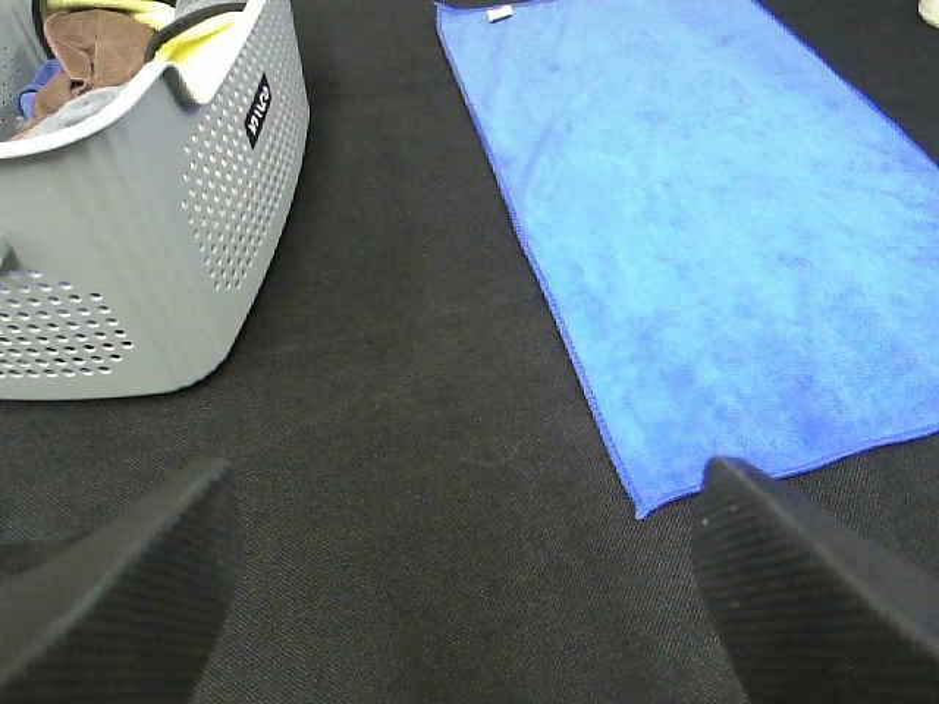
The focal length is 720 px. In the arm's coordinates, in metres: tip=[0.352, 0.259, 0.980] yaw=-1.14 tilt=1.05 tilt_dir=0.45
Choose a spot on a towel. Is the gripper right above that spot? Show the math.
Towel: pixel (719, 236)
Spot straight below the gripper: below the image
Gap right in the image ≈ 0.179 m
Gap up in the image ≈ 0.324 m
Image right, in the arm's axes = (cos(yaw), sin(yaw)) = (cos(-1.14), sin(-1.14)) = (0.418, -0.909)
Image up, in the arm's axes = (-sin(yaw), cos(yaw)) = (0.909, 0.418)
Move = gap right × image right + gap up × image up = 0.179 × (0.418, -0.909) + 0.324 × (0.909, 0.418) = (0.369, -0.027) m
Goal = tip + move = (0.352, 0.259) + (0.369, -0.027) = (0.721, 0.232) m
Length of the move = √(0.369² + (-0.027)²) = 0.370 m
Lined up (within 0.02 m)? 0.370 ≥ 0.02, so no
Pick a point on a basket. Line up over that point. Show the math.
Basket: pixel (148, 250)
Spot straight below the gripper: below the image
Gap right in the image ≈ -0.161 m
Gap up in the image ≈ 0.209 m
Image right, in the arm's axes = (cos(yaw), sin(yaw)) = (cos(-1.14), sin(-1.14)) = (0.418, -0.909)
Image up, in the arm's axes = (-sin(yaw), cos(yaw)) = (0.909, 0.418)
Move = gap right × image right + gap up × image up = -0.161 × (0.418, -0.909) + 0.209 × (0.909, 0.418) = (0.123, 0.234) m
Goal = tip + move = (0.352, 0.259) + (0.123, 0.234) = (0.475, 0.493) m
Length of the move = √(0.123² + 0.234²) = 0.264 m
Lined up to begin with (within 0.02 m)? 0.264 ≥ 0.02, so no
